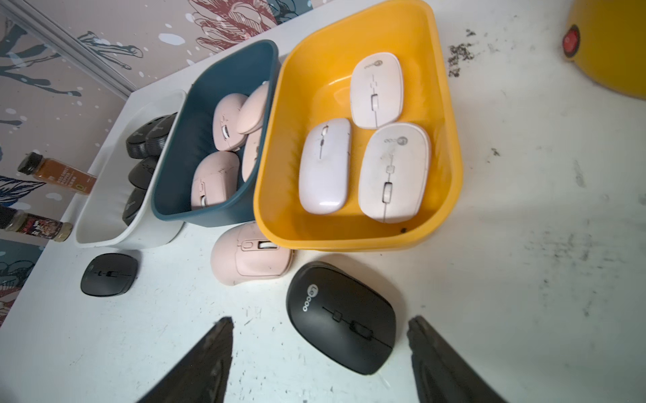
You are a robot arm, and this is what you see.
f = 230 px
how long the black mice at 342,316 is? A rough figure will do. Write numbers in words.
nine centimetres
What's nearer the camera in this picture, the pink mouse at 247,258 or the black mice at 342,316?
the black mice
Give me the direct distance from the pink mouse at 247,258 to the black mouse at 111,272. A rough figure will do. Write numbers in words.
twenty-six centimetres
